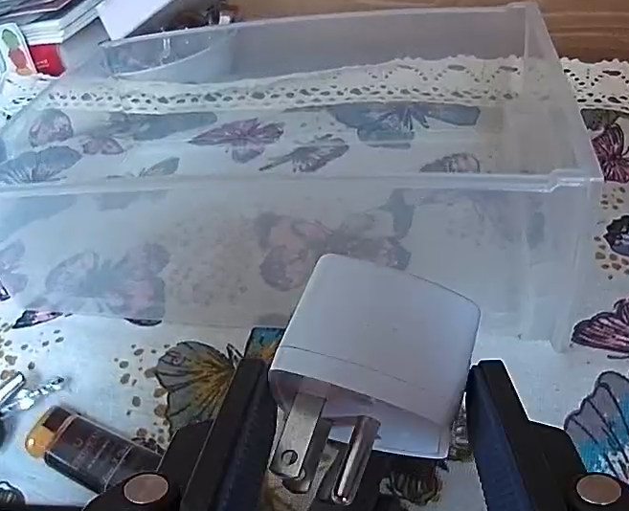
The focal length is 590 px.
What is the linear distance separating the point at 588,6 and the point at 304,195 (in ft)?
1.016

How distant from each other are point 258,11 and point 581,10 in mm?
243

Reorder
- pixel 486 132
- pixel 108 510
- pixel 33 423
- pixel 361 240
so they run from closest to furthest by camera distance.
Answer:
pixel 108 510 → pixel 361 240 → pixel 33 423 → pixel 486 132

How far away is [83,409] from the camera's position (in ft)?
0.713

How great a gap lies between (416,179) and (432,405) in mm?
82

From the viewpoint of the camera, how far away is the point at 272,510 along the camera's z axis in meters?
0.174

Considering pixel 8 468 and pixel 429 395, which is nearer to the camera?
pixel 429 395

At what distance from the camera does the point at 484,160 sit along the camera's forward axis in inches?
11.69

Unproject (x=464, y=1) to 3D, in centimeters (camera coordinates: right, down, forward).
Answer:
(10.5, -18.2, 38.7)

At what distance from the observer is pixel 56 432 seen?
198 mm

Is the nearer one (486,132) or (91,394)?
(91,394)

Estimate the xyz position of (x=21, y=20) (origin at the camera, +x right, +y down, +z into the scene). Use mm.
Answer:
(-214, -165, 364)

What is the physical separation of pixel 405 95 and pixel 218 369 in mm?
216

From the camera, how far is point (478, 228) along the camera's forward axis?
0.577 ft

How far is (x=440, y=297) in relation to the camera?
4.55 inches

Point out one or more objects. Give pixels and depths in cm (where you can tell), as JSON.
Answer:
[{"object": "white plug adapter", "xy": [382, 356], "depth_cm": 10.7}, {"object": "clear plastic bin", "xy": [286, 174]}]

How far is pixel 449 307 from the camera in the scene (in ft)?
0.377

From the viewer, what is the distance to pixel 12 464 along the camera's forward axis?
0.654 ft
